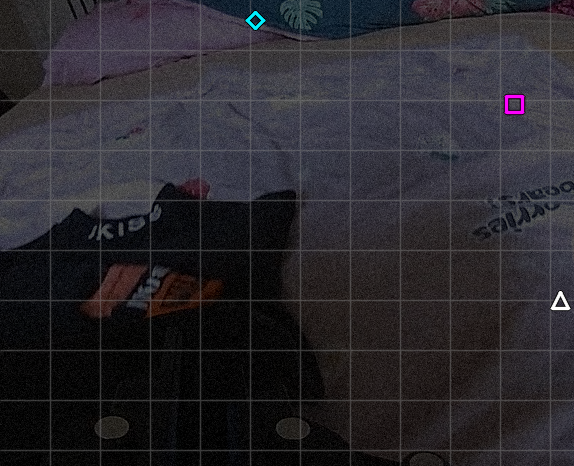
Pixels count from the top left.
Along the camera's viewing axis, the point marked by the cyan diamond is 105.0 centimetres out.
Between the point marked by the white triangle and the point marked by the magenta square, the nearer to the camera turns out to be the point marked by the white triangle.
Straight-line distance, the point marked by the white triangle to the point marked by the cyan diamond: 102.2 centimetres.
